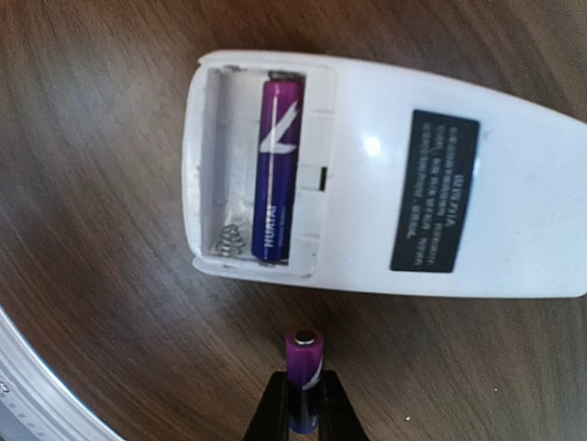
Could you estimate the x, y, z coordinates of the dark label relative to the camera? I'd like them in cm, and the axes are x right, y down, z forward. (3.1, -1.7, 6.1)
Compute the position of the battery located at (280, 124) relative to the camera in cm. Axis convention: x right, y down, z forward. (-0.4, -2.0, 6.4)
